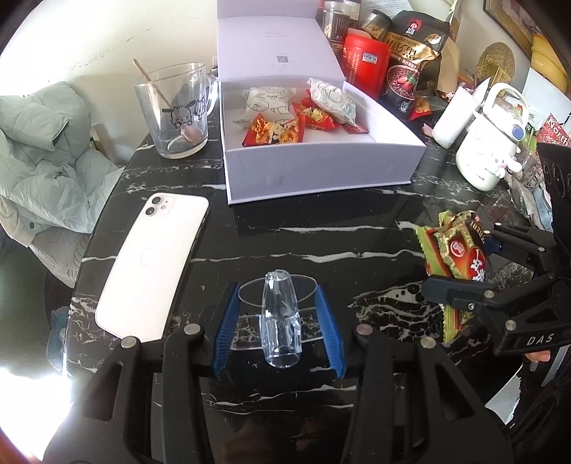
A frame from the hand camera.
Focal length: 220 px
Operator: Is the point at (435, 330) further back in the scene than the box at (321, 174)? Reply YES or NO.
Robot: NO
Operator: Please tell me the depth of the point at (275, 64) as seen from the camera. I need it in m. Use a full sentence.
Robot: Looking through the camera, the point at (275, 64) is about 0.296 metres away.
Operator: depth from camera for the point at (378, 69)
I need it in m. Use a full sentence.
Robot: The z-distance from the camera to the point at (378, 69) is 0.325 metres.
Operator: For this image, is the camera closer to the point at (263, 102) or not, when compared with the point at (353, 273)? Reply YES or NO.
Robot: NO
Operator: I'd like the distance from the camera to the point at (413, 105). I need it in m. Use a full sentence.
Robot: From the viewpoint of this photo, the point at (413, 105) is 0.343 metres away.
Operator: 0.6 metres — is the point at (435, 114) closer than that to the camera? Reply YES or NO.
Robot: YES
